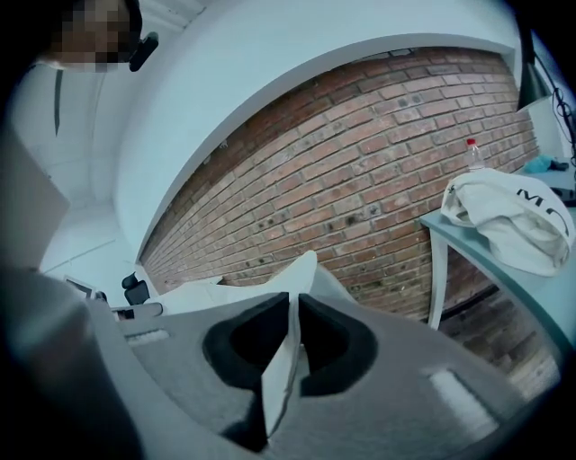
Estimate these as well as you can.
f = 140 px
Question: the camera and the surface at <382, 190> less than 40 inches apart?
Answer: Yes

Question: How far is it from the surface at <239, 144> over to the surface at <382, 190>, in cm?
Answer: 66.9 centimeters

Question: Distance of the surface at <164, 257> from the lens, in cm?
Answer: 129.6 centimeters

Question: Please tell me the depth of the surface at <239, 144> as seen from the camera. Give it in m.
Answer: 0.583 meters

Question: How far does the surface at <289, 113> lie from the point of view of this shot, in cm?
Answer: 47.4 centimeters

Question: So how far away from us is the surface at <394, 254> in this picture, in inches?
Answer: 19.7 inches

